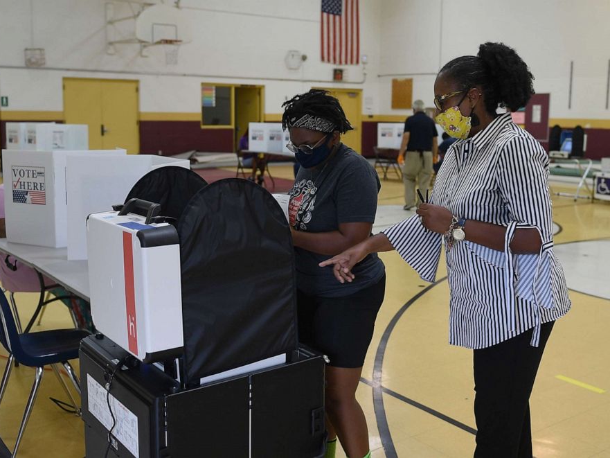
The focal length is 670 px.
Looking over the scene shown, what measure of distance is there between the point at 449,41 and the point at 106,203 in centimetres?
1550

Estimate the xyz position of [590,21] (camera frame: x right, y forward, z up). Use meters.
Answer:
(5.99, 14.16, 4.36)

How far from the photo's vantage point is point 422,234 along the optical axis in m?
2.05

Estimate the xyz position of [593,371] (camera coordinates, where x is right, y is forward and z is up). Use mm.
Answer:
(1622, 3798, -803)

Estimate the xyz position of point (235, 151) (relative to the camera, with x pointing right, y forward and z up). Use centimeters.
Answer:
(-188, 1808, 209)

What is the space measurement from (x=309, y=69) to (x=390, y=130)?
191 inches

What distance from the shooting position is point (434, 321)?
4.75m

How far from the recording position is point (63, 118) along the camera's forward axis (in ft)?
49.5

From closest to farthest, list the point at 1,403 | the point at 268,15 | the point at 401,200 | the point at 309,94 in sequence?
the point at 309,94 < the point at 1,403 < the point at 401,200 < the point at 268,15

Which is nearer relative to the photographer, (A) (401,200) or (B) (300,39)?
(A) (401,200)

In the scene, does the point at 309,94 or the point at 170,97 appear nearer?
the point at 309,94

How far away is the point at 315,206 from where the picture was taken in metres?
2.23

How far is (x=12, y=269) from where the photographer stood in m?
3.77

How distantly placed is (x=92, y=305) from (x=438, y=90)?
1136 mm

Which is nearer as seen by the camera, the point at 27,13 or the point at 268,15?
the point at 27,13

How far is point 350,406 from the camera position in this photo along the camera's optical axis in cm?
226

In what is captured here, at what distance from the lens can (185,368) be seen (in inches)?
67.0

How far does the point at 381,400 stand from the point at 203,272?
193 cm

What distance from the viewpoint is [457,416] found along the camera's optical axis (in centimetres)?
320

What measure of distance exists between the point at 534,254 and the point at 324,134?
2.65 feet

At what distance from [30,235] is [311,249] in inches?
82.9

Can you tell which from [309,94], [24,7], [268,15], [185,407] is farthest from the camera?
[268,15]

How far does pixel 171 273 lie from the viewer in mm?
1621
